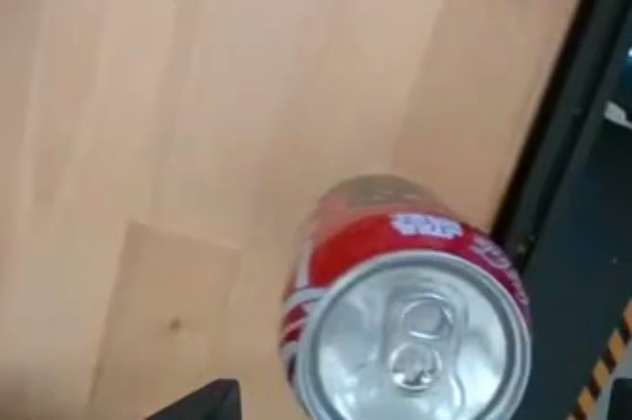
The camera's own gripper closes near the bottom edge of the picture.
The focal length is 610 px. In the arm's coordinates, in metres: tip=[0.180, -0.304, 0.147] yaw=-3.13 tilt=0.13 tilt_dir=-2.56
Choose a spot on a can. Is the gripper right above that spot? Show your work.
Can: at (404, 302)
Spot straight below the gripper: (392, 344)
Offset right in the picture ≈ 0.002 m
Offset up in the picture ≈ 0.009 m
Picture right, in the arm's axes = (cos(yaw), sin(yaw)) = (cos(-3.13), sin(-3.13)) = (-1.000, -0.012)
Picture up, in the arm's axes = (-sin(yaw), cos(yaw)) = (0.012, -1.000)
Move = offset right · picture right + offset up · picture up = 0.002 · (-1.000, -0.012) + 0.009 · (0.012, -1.000) = (-0.002, -0.009) m
Goal = tip + move = (0.180, -0.304) + (-0.002, -0.009) = (0.178, -0.313) m
Length of the move = √((-0.002)² + (-0.009)²) = 0.009 m
Lined up (within 0.02 m)? 0.009 < 0.02, so yes
